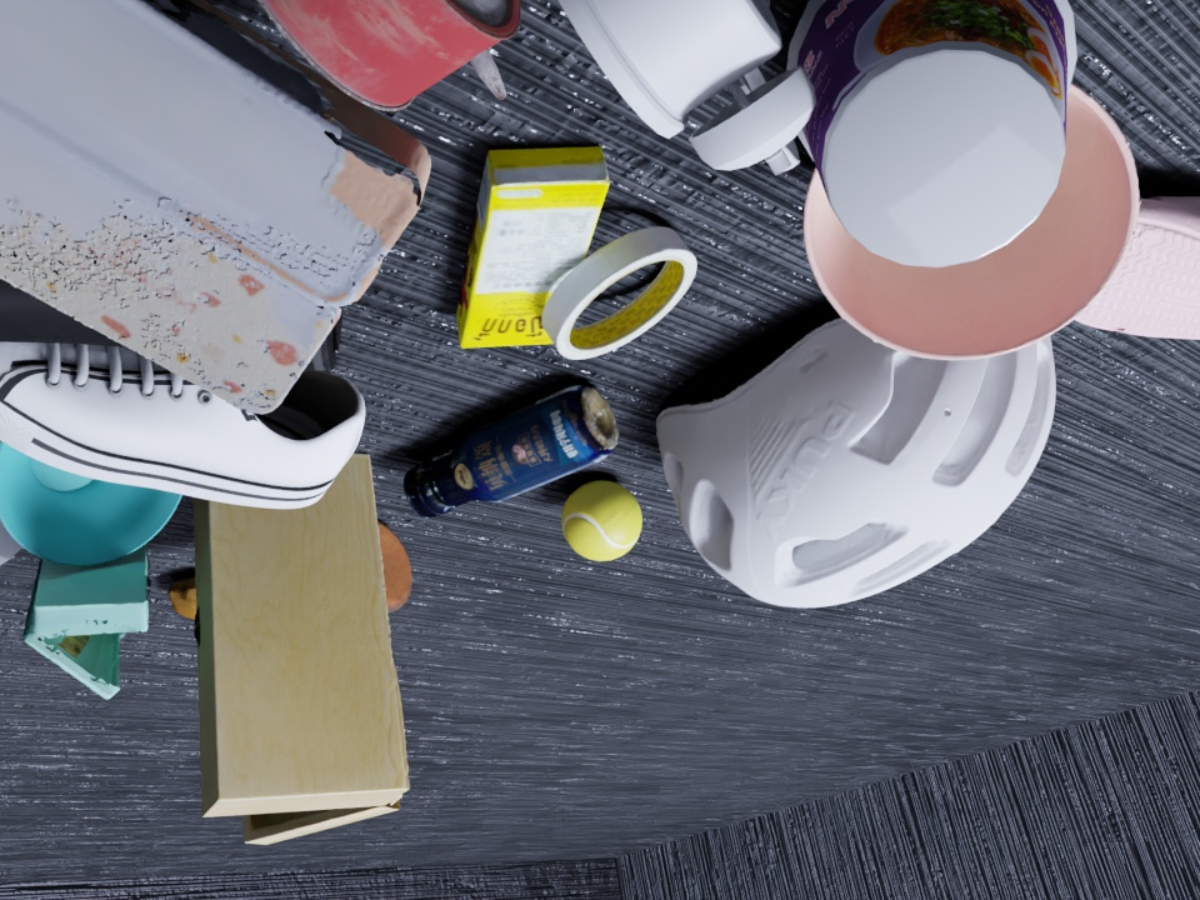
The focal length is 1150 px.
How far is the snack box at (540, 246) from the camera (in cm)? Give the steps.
Edge pixels: (552, 147), (516, 346)
Physical size ≈ 11.1 cm
Size in pixels = √((552 - 516)² + (346 - 147)²) = 202 px
Depth = focal length · physical size / size in pixels = 1150 · 11.1 / 202 = 63.2 cm
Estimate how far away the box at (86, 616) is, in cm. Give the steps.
Edge pixels: (106, 563), (106, 699)
Physical size ≈ 9.1 cm
Size in pixels = 699 - 563 = 136 px
Depth = focal length · physical size / size in pixels = 1150 · 9.1 / 136 = 76.9 cm
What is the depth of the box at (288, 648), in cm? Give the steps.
Edge pixels: (273, 510), (305, 835)
Physical size ≈ 23.1 cm
Size in pixels = √((305 - 273)² + (835 - 510)²) = 327 px
Depth = focal length · physical size / size in pixels = 1150 · 23.1 / 327 = 81.2 cm
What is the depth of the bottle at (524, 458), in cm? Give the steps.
Edge pixels: (411, 506), (612, 412)
Physical size ≈ 15.8 cm
Size in pixels = √((612 - 411)² + (506 - 412)²) = 222 px
Depth = focal length · physical size / size in pixels = 1150 · 15.8 / 222 = 81.8 cm
